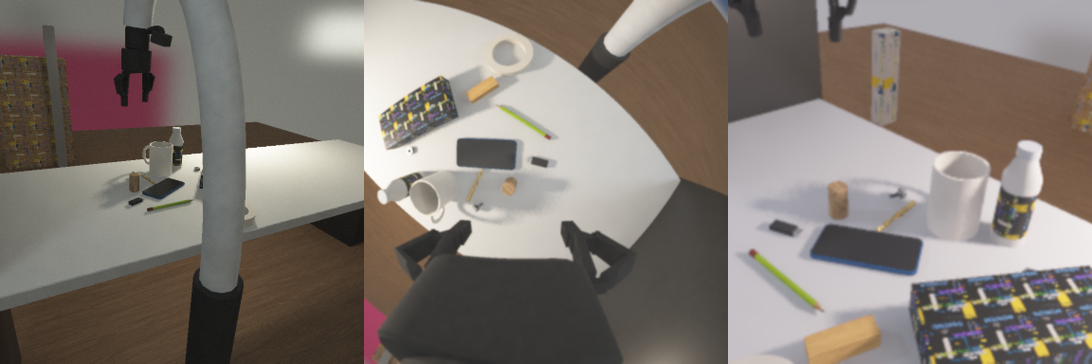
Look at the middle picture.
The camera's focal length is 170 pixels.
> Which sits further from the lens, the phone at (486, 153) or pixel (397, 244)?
Pixel (397, 244)
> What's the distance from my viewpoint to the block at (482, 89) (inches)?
13.0 in
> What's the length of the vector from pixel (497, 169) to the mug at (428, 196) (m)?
0.189 m
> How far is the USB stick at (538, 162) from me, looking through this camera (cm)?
39.3 cm
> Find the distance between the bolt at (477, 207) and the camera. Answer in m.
0.404 m
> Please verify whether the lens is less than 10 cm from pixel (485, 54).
No
